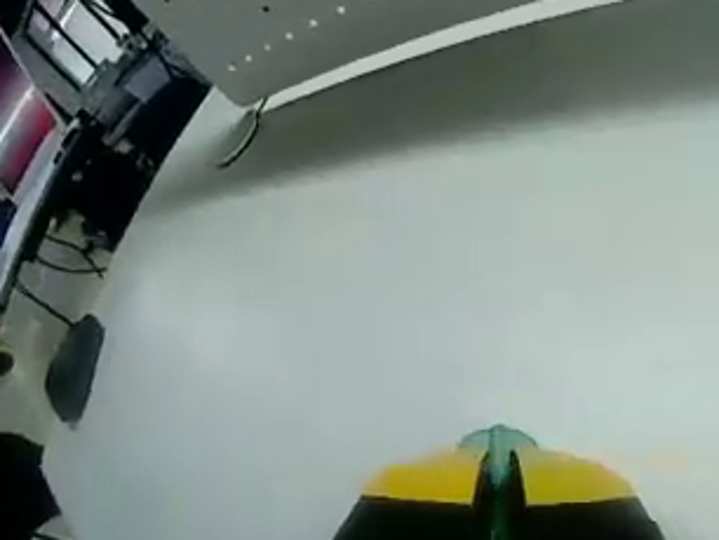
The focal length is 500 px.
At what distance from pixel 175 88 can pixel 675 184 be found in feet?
8.99

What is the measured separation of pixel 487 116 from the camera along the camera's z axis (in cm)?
21.5

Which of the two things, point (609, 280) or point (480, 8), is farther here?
point (480, 8)

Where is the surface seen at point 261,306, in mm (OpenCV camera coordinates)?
(-52, 19, 258)

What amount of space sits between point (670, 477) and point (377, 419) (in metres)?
0.10

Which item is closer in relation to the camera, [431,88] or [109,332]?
[431,88]

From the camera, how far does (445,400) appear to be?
0.16m

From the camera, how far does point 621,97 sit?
6.60 inches

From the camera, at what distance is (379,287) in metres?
0.21

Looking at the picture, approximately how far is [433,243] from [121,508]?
264 millimetres

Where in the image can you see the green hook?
(499, 449)

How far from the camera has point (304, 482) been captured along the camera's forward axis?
0.18 meters

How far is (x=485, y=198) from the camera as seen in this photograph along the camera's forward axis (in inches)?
7.51

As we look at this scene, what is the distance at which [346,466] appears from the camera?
0.568 ft

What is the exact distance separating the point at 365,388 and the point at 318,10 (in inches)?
8.97

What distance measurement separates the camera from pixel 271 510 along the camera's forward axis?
0.19m

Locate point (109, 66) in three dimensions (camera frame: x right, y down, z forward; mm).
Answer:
(-2322, -1641, 3743)

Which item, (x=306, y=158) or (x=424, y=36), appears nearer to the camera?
(x=424, y=36)
